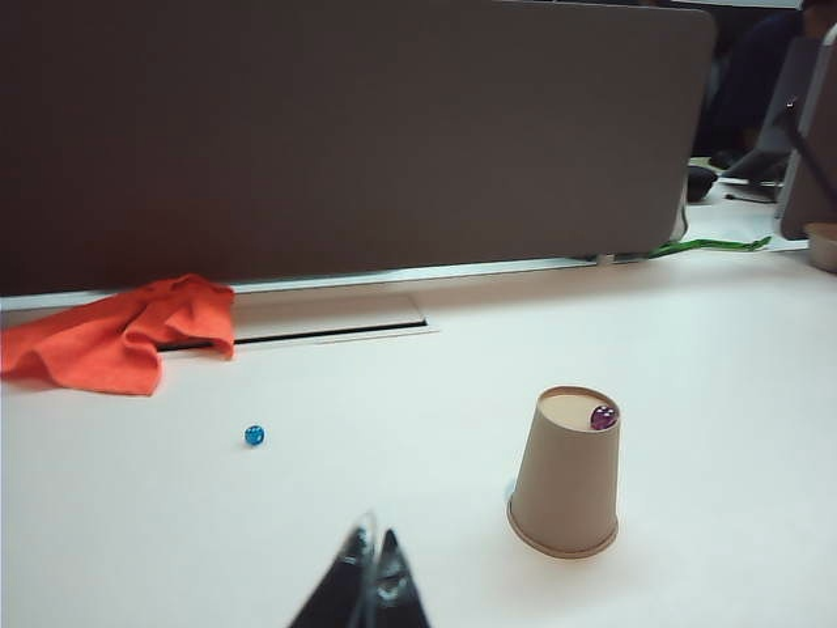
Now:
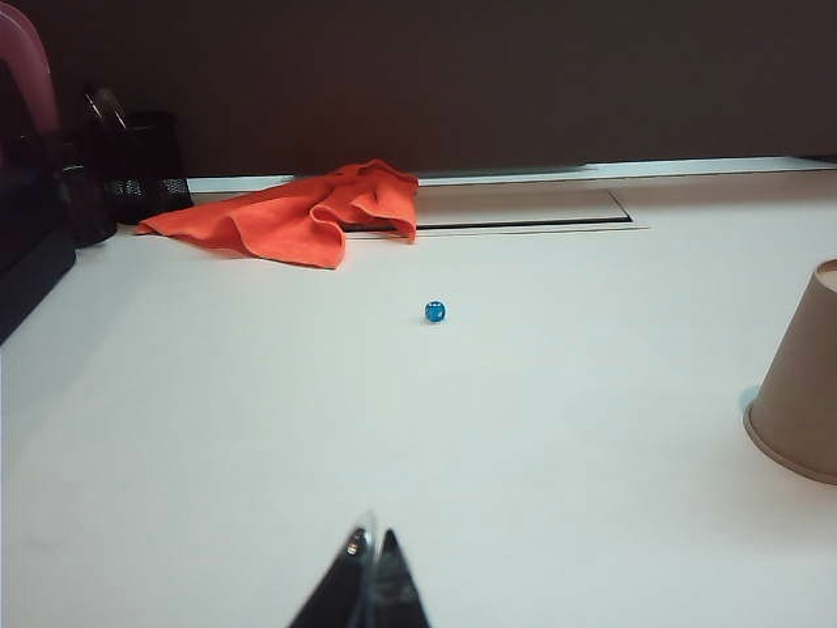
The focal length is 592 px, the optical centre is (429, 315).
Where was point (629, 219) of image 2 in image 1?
[425, 323]
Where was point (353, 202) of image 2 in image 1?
[168, 321]
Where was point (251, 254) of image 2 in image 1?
[60, 385]
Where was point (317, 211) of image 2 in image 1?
[129, 334]
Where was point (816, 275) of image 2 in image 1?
[539, 404]
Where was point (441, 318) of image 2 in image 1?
[260, 441]
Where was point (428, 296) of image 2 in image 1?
[247, 419]
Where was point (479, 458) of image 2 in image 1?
[297, 581]
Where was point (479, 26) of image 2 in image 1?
[283, 159]
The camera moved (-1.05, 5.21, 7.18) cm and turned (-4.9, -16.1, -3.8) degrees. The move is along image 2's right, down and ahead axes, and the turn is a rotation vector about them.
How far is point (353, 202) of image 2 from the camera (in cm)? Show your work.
Match in image 1: (168, 321)
Lens distortion: small
Corrected for the turn = (168, 321) rotated by (4.9, 16.1, 3.8) degrees = (350, 261)
Disparity in y = 261 - 202 = 59 px
Pixels from centre = 261 - 315 = -54 px
Depth = (focal length × move down - pixels from centre × move ahead) / disparity = (592 × 5.21 - (-54) × 7.18) / 59 = (3084.32 - (-387.72)) / 59 = 3472.04 / 59 = 58.8 cm
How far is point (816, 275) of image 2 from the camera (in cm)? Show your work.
Match in image 1: (539, 404)
Lens distortion: small
Corrected for the turn = (539, 404) rotated by (4.9, 16.1, 3.8) degrees = (718, 372)
Disparity in x = 718 - 816 = -98 px
Pixels from centre = 718 - 429 = 289 px
Depth = (focal length × move right - pixels from centre × move ahead) / disparity = (592 × (-1.05) - 289 × 7.18) / (-98) = (-621.6 - 2075.02) / (-98) = -2696.62 / (-98) = 27.5 cm
